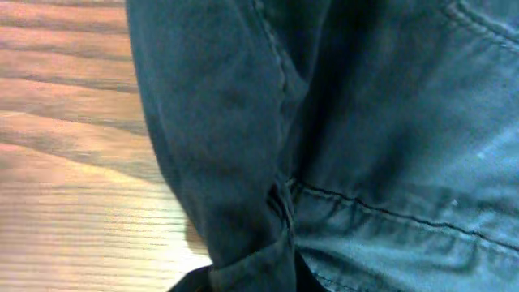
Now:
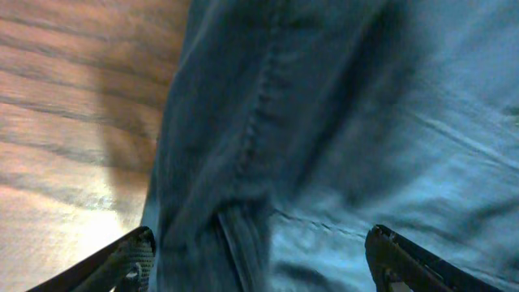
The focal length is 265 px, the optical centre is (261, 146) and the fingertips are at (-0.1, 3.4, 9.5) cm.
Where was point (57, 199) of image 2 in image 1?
[130, 175]
